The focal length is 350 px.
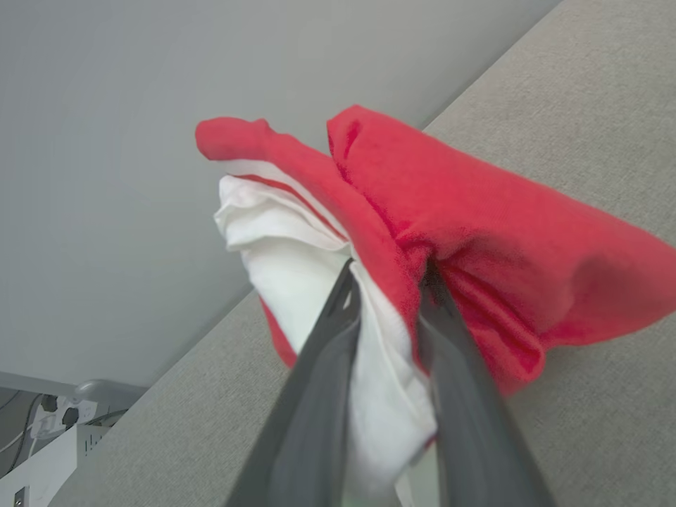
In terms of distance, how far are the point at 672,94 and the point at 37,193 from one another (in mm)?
642

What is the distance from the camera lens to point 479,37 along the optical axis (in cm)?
56.2

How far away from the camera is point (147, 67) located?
36.8cm

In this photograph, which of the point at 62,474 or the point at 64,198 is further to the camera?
the point at 62,474

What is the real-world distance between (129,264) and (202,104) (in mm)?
243

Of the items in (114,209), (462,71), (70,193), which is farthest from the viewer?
(462,71)

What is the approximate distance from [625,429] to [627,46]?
1.239ft

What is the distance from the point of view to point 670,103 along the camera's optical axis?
262 mm

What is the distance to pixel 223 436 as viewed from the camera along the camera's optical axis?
295 mm

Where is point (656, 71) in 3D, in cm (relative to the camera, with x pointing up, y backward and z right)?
(17.7, -28.4, 30.7)

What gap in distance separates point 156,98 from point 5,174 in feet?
0.545

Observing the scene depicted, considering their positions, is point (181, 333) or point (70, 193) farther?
point (181, 333)

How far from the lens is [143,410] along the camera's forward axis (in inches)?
14.53

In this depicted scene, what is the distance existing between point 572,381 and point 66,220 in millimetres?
527

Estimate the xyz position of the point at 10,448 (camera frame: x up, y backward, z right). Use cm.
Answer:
(-51.6, -95.7, -86.4)

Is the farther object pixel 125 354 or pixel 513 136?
pixel 125 354

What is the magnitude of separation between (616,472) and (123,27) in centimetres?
52.6

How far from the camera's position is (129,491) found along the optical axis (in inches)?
12.44

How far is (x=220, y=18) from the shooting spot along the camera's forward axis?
37.0 cm

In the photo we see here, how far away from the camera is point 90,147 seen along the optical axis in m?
0.389

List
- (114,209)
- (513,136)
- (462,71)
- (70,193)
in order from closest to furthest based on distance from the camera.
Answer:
(513,136) < (70,193) < (114,209) < (462,71)

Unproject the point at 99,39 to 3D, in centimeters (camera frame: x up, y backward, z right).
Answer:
(20.4, -33.4, -22.7)
